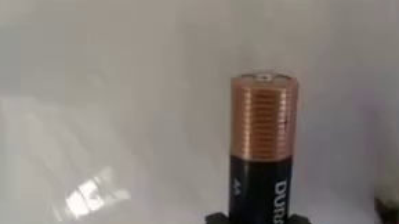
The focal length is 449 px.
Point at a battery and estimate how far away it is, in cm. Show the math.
Position in the image: (264, 174)
Opposite edges: (229, 179), (289, 180)
Span in pixels = sqrt((289 - 229)^2 + (180 - 179)^2) = 60 px
Physical span: about 1.3 cm
Distance = focal length * physical span / span in pixels = 449 * 1.3 / 60 = 9.7 cm
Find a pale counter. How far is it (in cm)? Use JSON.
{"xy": [27, 76], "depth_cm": 15.7}
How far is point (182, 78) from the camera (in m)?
0.135
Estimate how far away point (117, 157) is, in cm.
15.2
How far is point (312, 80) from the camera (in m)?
0.121
